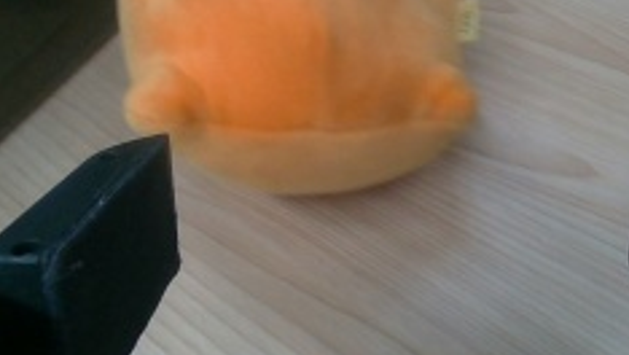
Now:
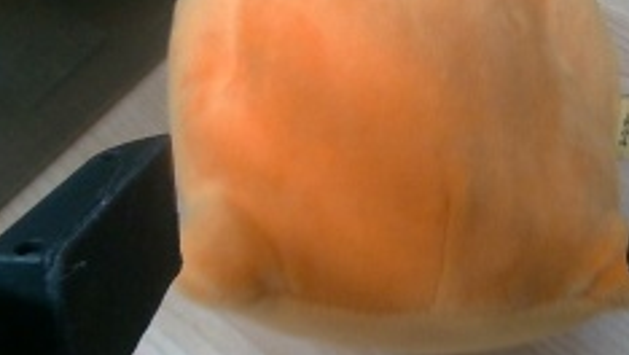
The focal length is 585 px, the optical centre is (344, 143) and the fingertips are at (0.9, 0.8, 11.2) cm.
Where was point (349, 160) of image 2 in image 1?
[246, 20]
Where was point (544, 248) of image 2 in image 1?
[391, 76]
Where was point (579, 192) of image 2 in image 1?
[416, 43]
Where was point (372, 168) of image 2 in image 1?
[262, 22]
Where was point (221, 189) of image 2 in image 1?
[159, 57]
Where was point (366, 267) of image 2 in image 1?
[264, 93]
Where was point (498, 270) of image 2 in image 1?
[357, 89]
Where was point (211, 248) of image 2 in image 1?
[154, 91]
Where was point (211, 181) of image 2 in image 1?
[152, 54]
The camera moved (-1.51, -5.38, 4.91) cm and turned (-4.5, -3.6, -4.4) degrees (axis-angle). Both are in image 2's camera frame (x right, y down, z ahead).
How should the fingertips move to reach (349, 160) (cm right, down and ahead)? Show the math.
Same point in image 1: (246, 20)
Lens distortion: small
With the camera's turn undone = (246, 20) rotated by (4.5, 3.6, 4.4) degrees = (293, -34)
Shift in y = -34 - 160 = -194 px
Pixels from centre = -34 - 143 = -177 px
Depth = (focal length * move down - pixels from centre * move ahead) / shift = (585 * (-5.38) - (-177) * 4.91) / (-194) = (-3147.3 - (-869.07)) / (-194) = -2278.23 / (-194) = 11.7 cm
Right of the camera = (x - centre x) * depth / focal length = (349 - 344) * 11.7 / 585 = 0.1 cm
Down from the camera = (y - centre y) * depth / focal length = (160 - 143) * 11.7 / 585 = 0.3 cm
Offset = (right, down, depth) - fingertips = (0.1, 0.3, 11.7) - (0.9, 0.8, 11.2) = (-0.8, -0.5, 0.5) cm
Between the fingers? maybe
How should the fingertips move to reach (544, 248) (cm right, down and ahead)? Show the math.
Same point in image 1: (391, 76)
Lens distortion: small
With the camera's turn undone = (391, 76) rotated by (4.5, 3.6, 4.4) degrees = (436, 34)
Shift in y = 34 - 248 = -214 px
Pixels from centre = 34 - 143 = -109 px
Depth = (focal length * move down - pixels from centre * move ahead) / shift = (585 * (-5.38) - (-109) * 4.91) / (-214) = (-3147.3 - (-535.19)) / (-214) = -2612.11 / (-214) = 12.2 cm
Right of the camera = (x - centre x) * depth / focal length = (544 - 344) * 12.2 / 585 = 4.2 cm
Down from the camera = (y - centre y) * depth / focal length = (248 - 143) * 12.2 / 585 = 2.2 cm
Offset = (right, down, depth) - fingertips = (4.2, 2.2, 12.2) - (0.9, 0.8, 11.2) = (3.3, 1.4, 1.0) cm
Between the fingers? maybe
